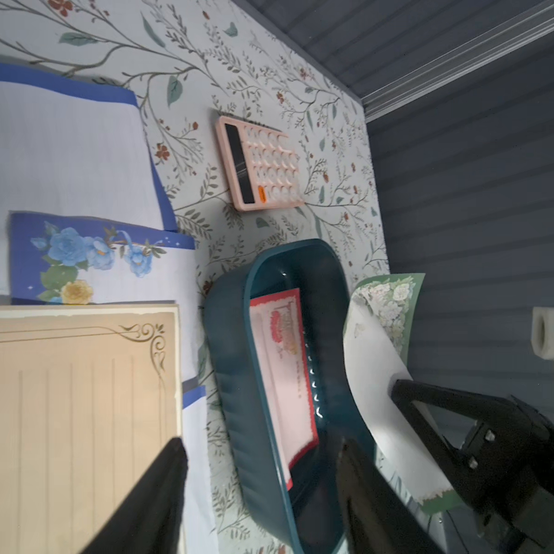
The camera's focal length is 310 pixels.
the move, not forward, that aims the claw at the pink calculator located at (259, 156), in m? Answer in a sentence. Relative to where the gripper currently aims, the pink calculator located at (259, 156) lies 0.001 meters left and 0.045 meters up.
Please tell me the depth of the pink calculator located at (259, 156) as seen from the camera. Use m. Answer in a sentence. Looking through the camera, the pink calculator located at (259, 156) is about 0.331 meters away.
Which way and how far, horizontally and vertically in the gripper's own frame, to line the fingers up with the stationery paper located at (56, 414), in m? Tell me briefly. Go 0.116 meters left and 0.057 meters down.
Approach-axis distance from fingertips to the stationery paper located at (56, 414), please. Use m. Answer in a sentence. Ignoring sideways offset, the stationery paper located at (56, 414) is ahead of the fingertips along the approach axis by 0.062 meters.
